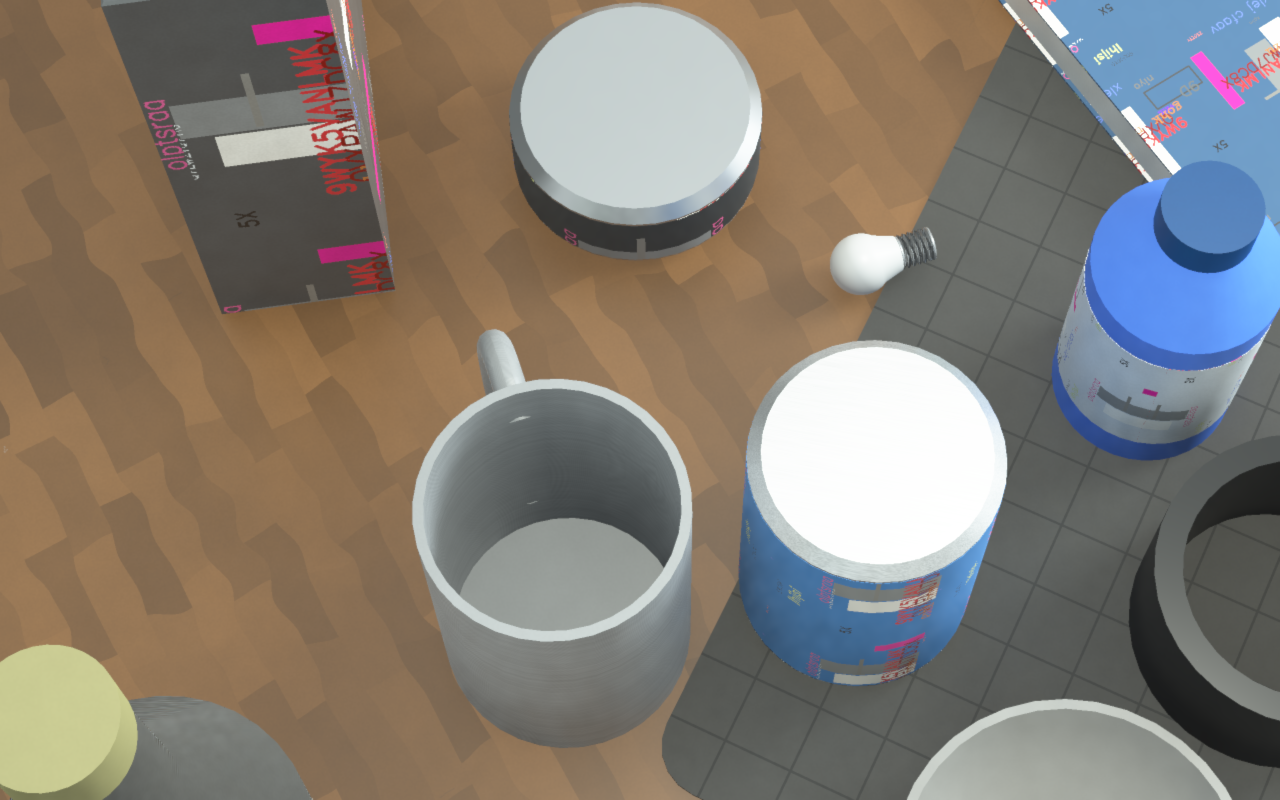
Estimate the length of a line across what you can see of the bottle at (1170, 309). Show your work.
Real size ≈ 5.8 cm
Edge pixels: (1083, 265), (1256, 352)
Size in pixels = √((1256 - 1083)² + (352 - 265)²) = 194 px
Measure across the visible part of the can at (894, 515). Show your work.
Real size ≈ 7.1 cm
Edge pixels: (743, 502), (993, 525)
Size in pixels = √((993 - 743)² + (525 - 502)²) = 251 px
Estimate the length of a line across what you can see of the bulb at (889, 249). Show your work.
Real size ≈ 3.7 cm
Edge pixels: (833, 278), (929, 230)
Size in pixels = √((929 - 833)² + (278 - 230)²) = 107 px
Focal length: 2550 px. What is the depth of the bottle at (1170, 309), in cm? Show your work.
Depth = focal length · real size / size in pixels = 2550 · 5.8 / 194 = 76.2 cm
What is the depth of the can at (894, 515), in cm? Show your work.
Depth = focal length · real size / size in pixels = 2550 · 7.1 / 251 = 72.1 cm
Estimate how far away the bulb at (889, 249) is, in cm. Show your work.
Depth = focal length · real size / size in pixels = 2550 · 3.7 / 107 = 88.2 cm
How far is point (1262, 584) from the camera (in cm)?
82.1
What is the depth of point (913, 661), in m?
0.79
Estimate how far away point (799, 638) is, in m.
0.78
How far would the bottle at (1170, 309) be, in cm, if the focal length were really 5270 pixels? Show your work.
Depth = focal length · real size / size in pixels = 5270 · 5.8 / 194 = 157.6 cm
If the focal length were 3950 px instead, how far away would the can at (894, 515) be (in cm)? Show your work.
Depth = focal length · real size / size in pixels = 3950 · 7.1 / 251 = 111.7 cm
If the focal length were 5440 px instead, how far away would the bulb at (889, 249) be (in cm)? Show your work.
Depth = focal length · real size / size in pixels = 5440 · 3.7 / 107 = 188.1 cm
